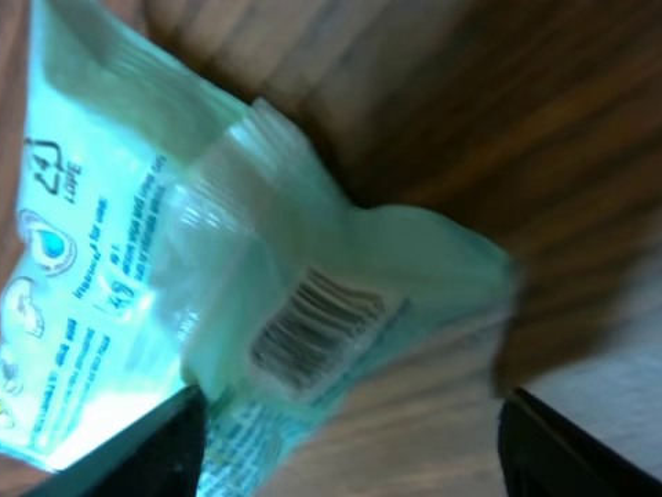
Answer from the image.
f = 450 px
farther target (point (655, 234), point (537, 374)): point (537, 374)
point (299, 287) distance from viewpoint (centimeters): 8.6
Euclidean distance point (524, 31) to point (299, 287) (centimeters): 5.7
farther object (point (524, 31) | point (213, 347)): point (213, 347)
